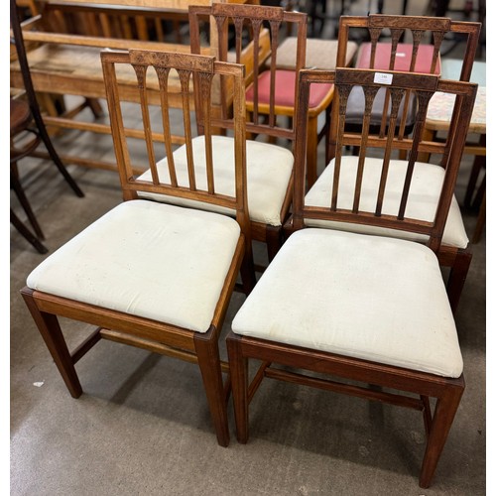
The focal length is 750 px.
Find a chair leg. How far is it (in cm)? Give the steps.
Location: (213, 382)
Edge pixels: (204, 333), (224, 446)
Apparent size = sqrt((224 - 204)^2 + (446 - 333)^2) = 115 px
True size ≈ 26.6 cm
Distance from the camera = focal length * true size / apparent size = 750 * 26.6 / 115 = 173.5 cm
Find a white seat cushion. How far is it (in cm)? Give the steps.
Location: (355, 302)
Edge pixels: (258, 282), (452, 321)
Apparent size = sqrt((452 - 258)^2 + (321 - 282)^2) = 198 px
True size ≈ 44.0 cm
Distance from the camera = focal length * true size / apparent size = 750 * 44.0 / 198 = 166.7 cm
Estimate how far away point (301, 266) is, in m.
1.76
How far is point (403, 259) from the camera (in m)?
1.77
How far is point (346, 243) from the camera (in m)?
1.82
